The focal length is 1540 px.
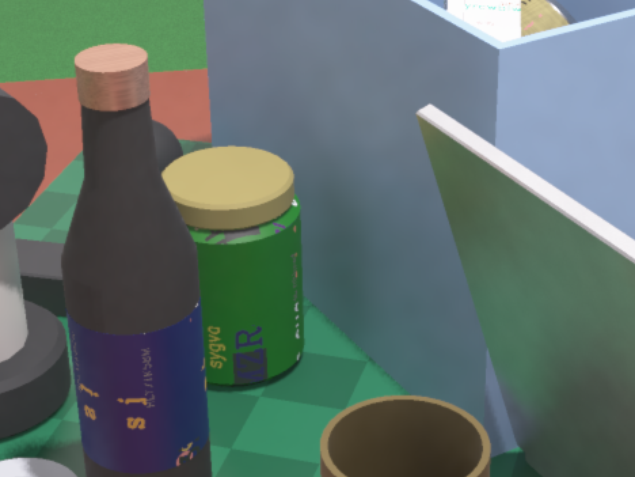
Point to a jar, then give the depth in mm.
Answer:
(243,260), 782 mm

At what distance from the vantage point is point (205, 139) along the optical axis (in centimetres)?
109.3

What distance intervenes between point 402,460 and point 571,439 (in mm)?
89

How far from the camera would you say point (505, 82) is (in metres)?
0.668

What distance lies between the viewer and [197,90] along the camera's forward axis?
3.831ft

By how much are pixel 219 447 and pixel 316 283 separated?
5.57 inches

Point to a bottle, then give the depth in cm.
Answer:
(135, 315), 65.8 cm

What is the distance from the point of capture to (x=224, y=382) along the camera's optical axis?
2.685 ft

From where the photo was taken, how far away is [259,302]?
0.798 meters

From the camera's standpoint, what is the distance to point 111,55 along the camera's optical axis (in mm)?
634

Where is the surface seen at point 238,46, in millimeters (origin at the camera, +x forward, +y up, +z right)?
(897, 112, -46)

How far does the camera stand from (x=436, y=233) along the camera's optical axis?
74.8 cm

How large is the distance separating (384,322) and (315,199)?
8.4 centimetres

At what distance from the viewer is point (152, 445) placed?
0.692 meters

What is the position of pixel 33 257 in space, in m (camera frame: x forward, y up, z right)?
(0.898, -0.011, -0.166)
